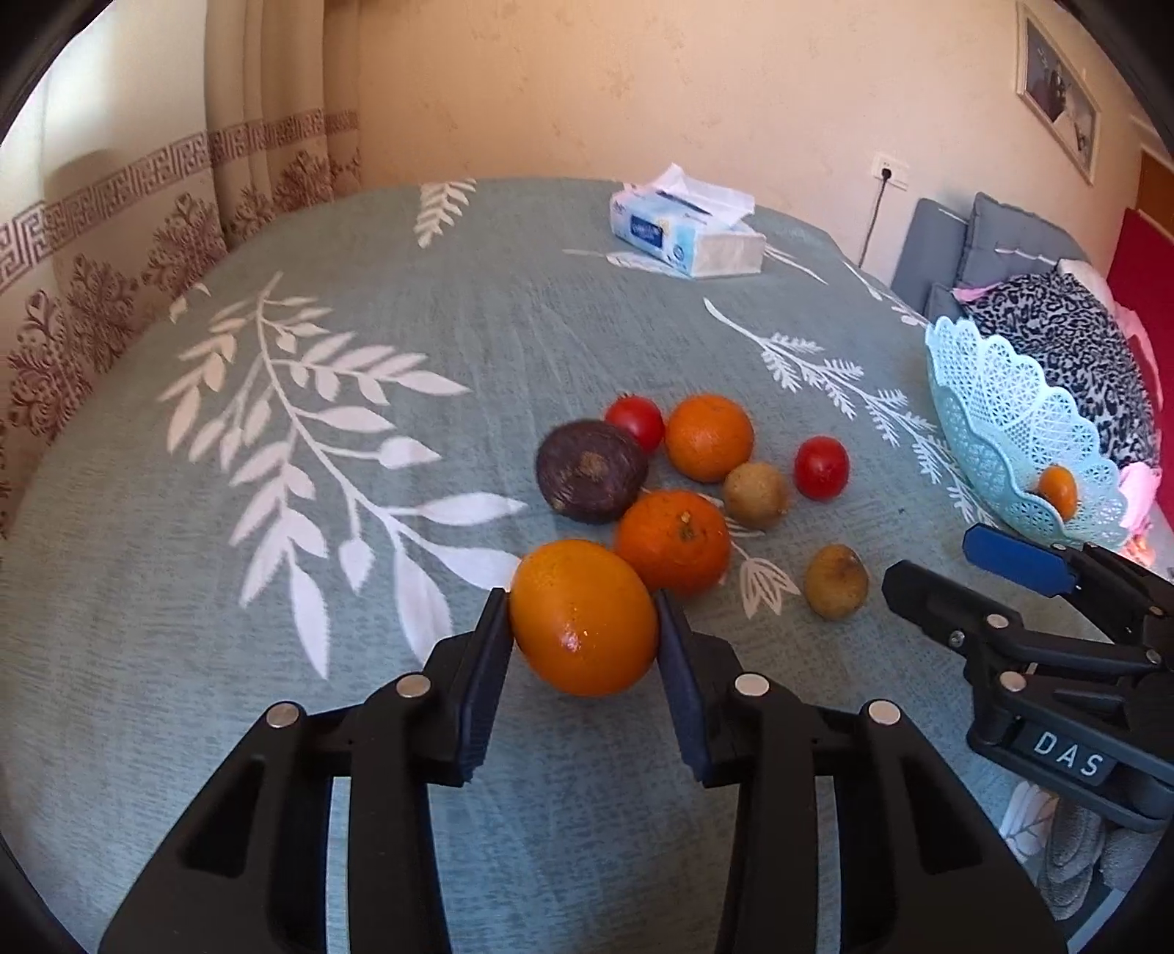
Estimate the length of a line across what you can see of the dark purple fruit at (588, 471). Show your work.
Actual span ≈ 3.8 cm
Endpoints: (570, 517), (608, 423)
Span in the image = sqrt((608 - 570)^2 + (517 - 423)^2) = 101 px
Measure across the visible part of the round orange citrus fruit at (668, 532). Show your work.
Actual span ≈ 3.7 cm
Endpoints: (639, 499), (714, 584)
Span in the image = sqrt((714 - 639)^2 + (584 - 499)^2) = 113 px
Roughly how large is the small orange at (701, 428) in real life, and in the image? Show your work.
Actual span ≈ 3.5 cm
Endpoints: (681, 402), (733, 468)
Span in the image = sqrt((733 - 681)^2 + (468 - 402)^2) = 84 px
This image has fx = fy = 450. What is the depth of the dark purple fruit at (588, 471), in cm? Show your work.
Distance from the camera = focal length * actual span / span in the image = 450 * 3.8 / 101 = 16.9 cm
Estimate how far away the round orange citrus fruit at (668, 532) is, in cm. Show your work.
Distance from the camera = focal length * actual span / span in the image = 450 * 3.7 / 113 = 14.7 cm
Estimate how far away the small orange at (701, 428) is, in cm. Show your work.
Distance from the camera = focal length * actual span / span in the image = 450 * 3.5 / 84 = 18.8 cm
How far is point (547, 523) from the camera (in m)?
0.171
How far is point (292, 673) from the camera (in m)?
0.118
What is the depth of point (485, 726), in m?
0.078
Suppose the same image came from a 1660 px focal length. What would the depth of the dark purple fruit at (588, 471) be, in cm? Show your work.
Distance from the camera = focal length * actual span / span in the image = 1660 * 3.8 / 101 = 62.5 cm
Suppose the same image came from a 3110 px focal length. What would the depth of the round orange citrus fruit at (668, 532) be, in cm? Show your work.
Distance from the camera = focal length * actual span / span in the image = 3110 * 3.7 / 113 = 101.8 cm
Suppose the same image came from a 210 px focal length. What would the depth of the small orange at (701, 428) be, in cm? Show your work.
Distance from the camera = focal length * actual span / span in the image = 210 * 3.5 / 84 = 8.8 cm
